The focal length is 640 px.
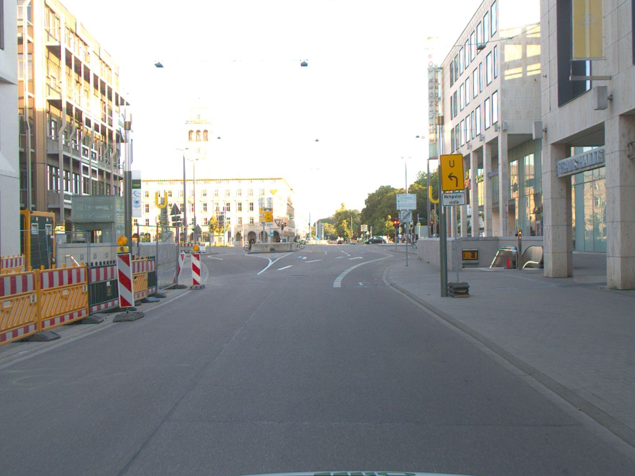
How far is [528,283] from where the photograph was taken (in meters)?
19.2

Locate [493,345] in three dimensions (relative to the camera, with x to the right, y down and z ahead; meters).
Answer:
(2.49, 1.45, 9.02)

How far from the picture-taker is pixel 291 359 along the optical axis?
7.95 m

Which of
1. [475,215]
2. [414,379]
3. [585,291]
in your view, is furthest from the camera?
[475,215]

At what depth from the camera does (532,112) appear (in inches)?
2004

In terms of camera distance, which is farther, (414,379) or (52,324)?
(52,324)

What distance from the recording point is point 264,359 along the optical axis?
26.2ft

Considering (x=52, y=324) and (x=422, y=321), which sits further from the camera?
(x=422, y=321)

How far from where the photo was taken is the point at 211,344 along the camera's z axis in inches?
361

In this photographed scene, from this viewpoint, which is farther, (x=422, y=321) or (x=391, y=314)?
(x=391, y=314)

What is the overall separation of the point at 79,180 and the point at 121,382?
5516 cm

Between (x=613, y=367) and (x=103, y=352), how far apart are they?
21.4 ft

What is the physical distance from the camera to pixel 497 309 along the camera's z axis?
42.6 feet

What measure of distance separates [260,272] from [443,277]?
8.82 metres

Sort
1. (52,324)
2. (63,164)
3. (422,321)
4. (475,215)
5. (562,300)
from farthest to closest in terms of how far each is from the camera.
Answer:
1. (475,215)
2. (63,164)
3. (562,300)
4. (422,321)
5. (52,324)

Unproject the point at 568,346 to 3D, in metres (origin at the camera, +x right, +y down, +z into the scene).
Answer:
(3.40, 1.40, 8.63)

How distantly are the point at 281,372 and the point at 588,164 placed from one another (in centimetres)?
1430

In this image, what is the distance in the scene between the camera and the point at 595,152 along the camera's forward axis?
17.9 metres

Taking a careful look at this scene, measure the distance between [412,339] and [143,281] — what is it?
881 centimetres

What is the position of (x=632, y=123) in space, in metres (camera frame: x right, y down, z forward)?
(7.99, -2.76, 16.05)

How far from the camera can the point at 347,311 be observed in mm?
13563

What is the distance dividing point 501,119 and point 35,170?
36.6 meters

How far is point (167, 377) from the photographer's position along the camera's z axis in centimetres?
702
